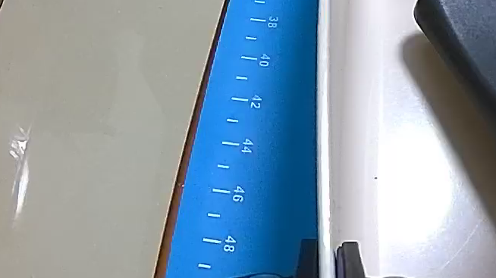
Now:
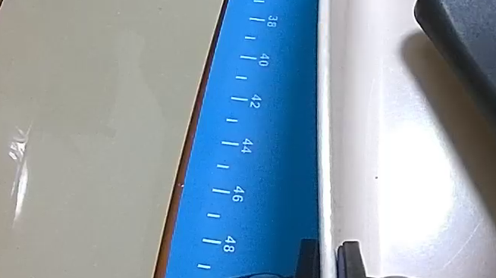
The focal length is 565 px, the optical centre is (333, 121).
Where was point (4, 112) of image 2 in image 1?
[5, 111]
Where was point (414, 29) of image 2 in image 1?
[414, 31]
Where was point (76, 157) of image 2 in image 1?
[77, 155]
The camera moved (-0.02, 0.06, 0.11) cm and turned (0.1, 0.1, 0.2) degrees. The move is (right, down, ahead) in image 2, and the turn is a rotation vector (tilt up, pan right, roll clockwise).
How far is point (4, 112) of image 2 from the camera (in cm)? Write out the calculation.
Match in image 1: (5, 111)
Lens distortion: too large to triangulate
Depth by eye ≈ 71.6 cm
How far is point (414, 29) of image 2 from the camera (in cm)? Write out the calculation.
Match in image 1: (414, 31)
Lens distortion: small
Without the rotation = (414, 31) rotated by (-0.1, -0.1, -0.2) degrees = (413, 32)
Parallax in y = 32 - 29 = 3 px, too small to triangulate
Depth by eye ≈ 24.5 cm
